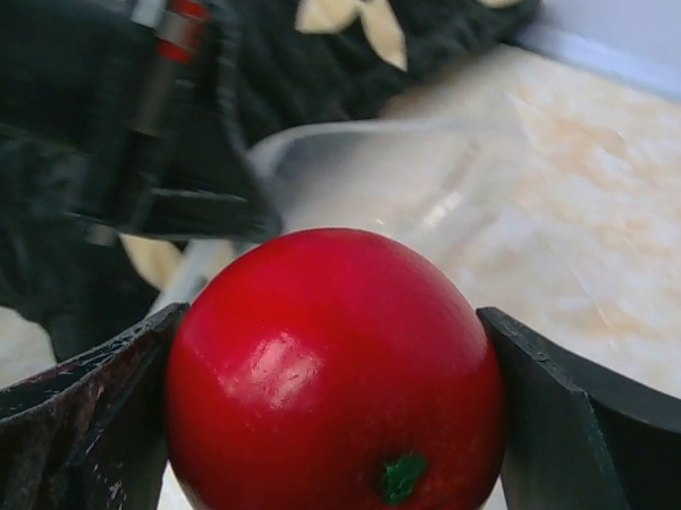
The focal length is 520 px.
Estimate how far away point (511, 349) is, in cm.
12.0
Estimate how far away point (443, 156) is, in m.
0.542
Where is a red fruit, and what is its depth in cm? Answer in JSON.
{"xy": [337, 403], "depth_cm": 8.8}
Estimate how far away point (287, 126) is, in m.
0.504
